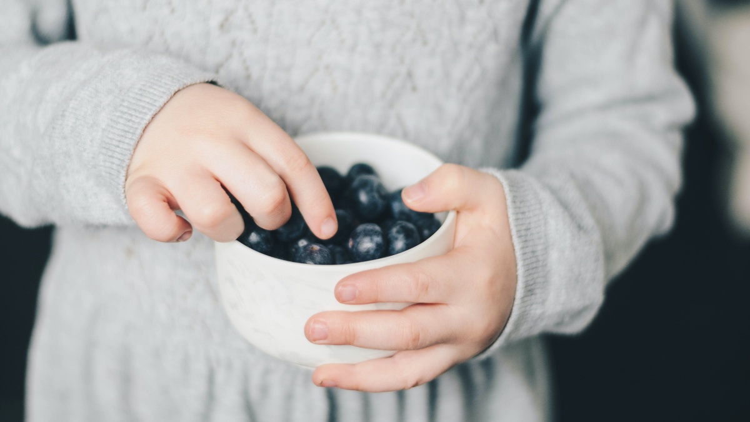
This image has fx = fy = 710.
<question>What's the physical length of the ribbed cuff at (525, 257)?</question>
<answer>It's 66 millimetres long.</answer>
<question>the white ceramic bowl at (310, 287), width</question>
<answer>90 millimetres</answer>
<question>What distance is the blueberry at (404, 209) from the camera at?</question>
<answer>285 millimetres, roughly.</answer>
<question>How long is the blueberry at (404, 209) in actual size?</question>
<answer>Probably 18 millimetres.</answer>
<question>Please give distance of the ribbed cuff at (525, 257) from the blueberry at (404, 209).</question>
<answer>~52 millimetres</answer>
<question>If I'm looking through this camera, how far away is the white ceramic bowl at (310, 287)?</question>
<answer>Its depth is about 237 millimetres.</answer>
